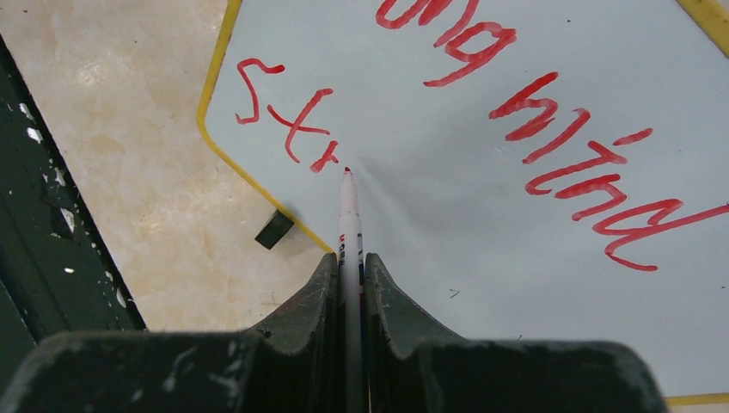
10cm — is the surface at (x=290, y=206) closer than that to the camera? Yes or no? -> no
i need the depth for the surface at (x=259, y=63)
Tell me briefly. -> Depth: 18.3cm.
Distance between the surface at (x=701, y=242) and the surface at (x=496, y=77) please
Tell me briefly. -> Somewhere around 10.1cm.
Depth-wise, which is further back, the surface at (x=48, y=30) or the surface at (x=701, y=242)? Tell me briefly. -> The surface at (x=48, y=30), by depth.
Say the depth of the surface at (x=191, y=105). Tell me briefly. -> Depth: 26.1cm.
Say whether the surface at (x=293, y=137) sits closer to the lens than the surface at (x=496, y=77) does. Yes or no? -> no
